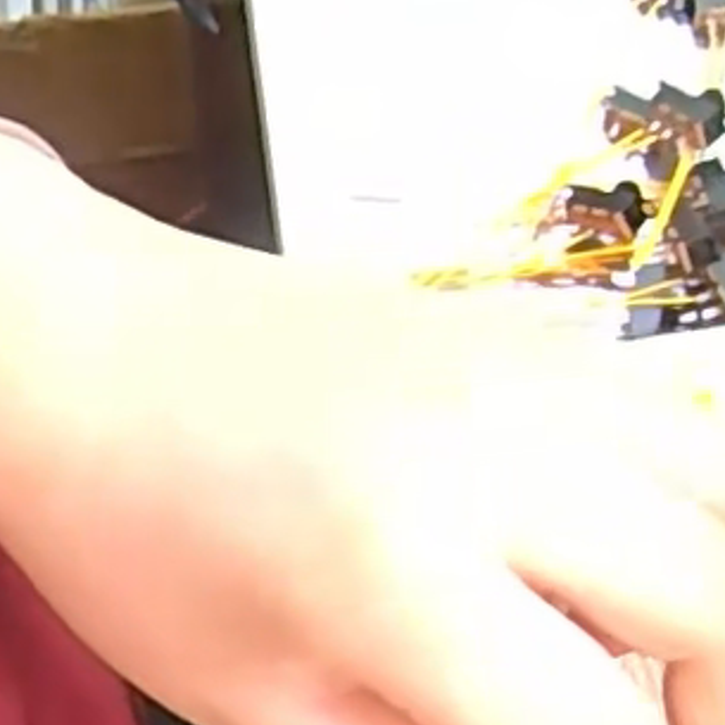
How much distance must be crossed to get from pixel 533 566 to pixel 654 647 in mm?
24

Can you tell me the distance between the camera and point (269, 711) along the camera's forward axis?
0.698ft

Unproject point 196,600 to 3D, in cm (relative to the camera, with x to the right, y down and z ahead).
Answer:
(-2.4, 3.4, 19.8)

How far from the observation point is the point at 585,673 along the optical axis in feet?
0.63

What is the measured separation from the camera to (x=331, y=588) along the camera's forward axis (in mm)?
185

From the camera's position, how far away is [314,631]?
0.19m

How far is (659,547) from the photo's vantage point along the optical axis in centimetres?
19.9

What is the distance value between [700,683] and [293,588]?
6.4cm

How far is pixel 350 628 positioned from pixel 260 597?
1.3 centimetres

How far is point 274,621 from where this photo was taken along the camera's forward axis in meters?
0.19

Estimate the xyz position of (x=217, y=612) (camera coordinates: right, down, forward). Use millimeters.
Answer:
(-21, 35, 196)

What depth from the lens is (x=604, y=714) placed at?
0.633 feet

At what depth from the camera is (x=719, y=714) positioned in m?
0.21

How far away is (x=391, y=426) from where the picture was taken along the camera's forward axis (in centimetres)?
19.2

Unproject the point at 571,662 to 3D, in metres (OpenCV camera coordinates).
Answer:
(0.029, 0.042, 0.193)

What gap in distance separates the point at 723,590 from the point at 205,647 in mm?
76
